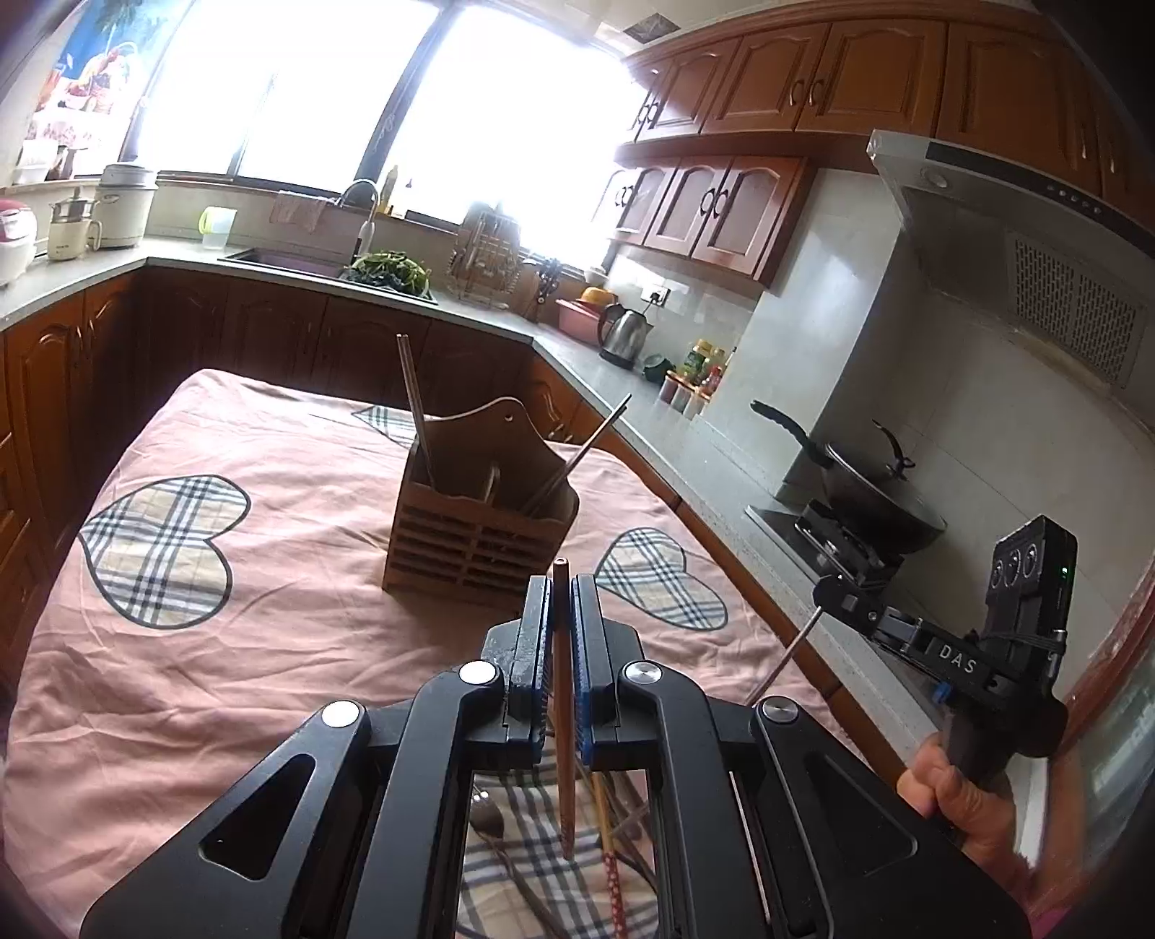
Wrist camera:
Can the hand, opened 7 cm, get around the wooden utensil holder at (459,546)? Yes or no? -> no
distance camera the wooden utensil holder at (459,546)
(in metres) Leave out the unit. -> 0.370
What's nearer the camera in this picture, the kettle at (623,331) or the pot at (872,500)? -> pot
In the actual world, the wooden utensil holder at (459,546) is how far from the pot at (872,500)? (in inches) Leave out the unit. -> 27.0
